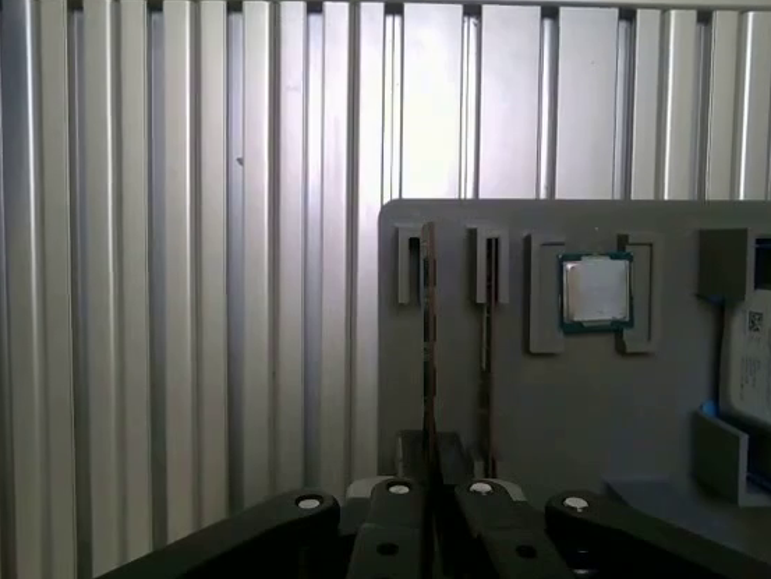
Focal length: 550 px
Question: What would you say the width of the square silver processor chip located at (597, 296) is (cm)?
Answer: 3.3

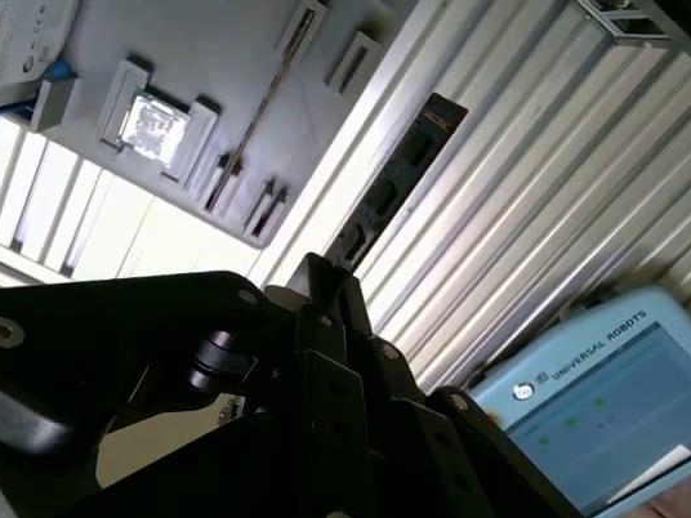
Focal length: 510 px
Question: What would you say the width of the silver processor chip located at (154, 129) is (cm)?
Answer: 3.6

